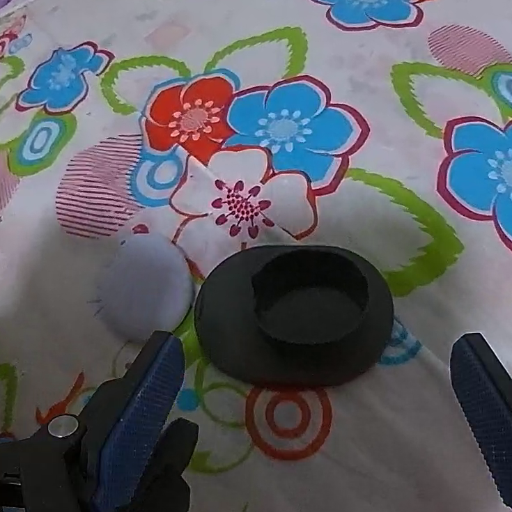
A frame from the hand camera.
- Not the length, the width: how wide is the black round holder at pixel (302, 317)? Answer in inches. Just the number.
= 1.9
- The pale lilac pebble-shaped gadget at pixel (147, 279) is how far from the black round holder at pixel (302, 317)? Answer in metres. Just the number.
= 0.062
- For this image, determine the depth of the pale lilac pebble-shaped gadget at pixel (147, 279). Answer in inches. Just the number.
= 6.1
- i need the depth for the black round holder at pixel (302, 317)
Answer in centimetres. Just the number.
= 14.1
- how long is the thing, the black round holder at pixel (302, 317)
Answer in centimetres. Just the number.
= 7.2
